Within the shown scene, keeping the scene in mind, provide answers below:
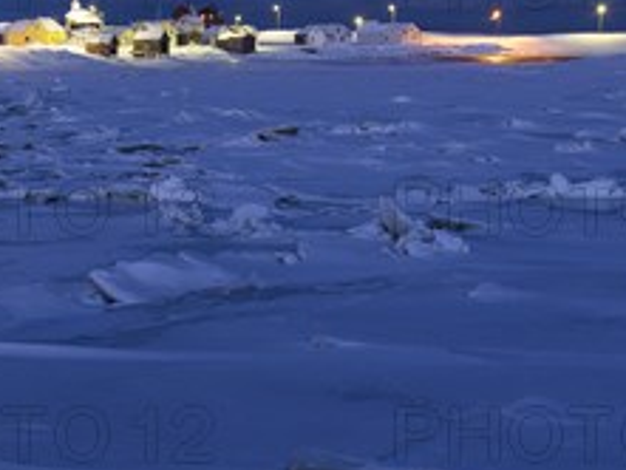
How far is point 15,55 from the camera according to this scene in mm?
72751

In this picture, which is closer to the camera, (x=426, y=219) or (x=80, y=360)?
(x=80, y=360)

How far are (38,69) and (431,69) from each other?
69.2ft

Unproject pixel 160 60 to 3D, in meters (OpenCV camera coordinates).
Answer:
(-9.52, -10.88, 77.00)

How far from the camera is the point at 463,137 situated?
24.9m

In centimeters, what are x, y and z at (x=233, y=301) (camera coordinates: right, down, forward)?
(-60, 51, 943)

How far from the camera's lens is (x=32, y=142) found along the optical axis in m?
25.0

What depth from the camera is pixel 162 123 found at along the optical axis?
29.7 m

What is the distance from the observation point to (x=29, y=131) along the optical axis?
92.2 feet

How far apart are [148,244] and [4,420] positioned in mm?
6142

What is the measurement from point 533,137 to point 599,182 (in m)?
8.18

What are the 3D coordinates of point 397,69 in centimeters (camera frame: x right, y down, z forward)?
(432, -872, 6727)

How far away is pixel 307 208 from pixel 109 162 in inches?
246

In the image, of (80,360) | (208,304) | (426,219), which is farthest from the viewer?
(426,219)

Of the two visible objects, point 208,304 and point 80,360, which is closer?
point 80,360

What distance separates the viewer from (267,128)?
2784 cm

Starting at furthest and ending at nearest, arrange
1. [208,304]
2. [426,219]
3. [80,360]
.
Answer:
[426,219], [208,304], [80,360]

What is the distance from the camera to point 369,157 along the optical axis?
21.0 m

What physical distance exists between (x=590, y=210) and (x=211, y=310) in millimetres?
6831

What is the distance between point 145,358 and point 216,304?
1.89 m

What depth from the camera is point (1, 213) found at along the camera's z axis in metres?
14.6

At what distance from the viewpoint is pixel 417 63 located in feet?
252
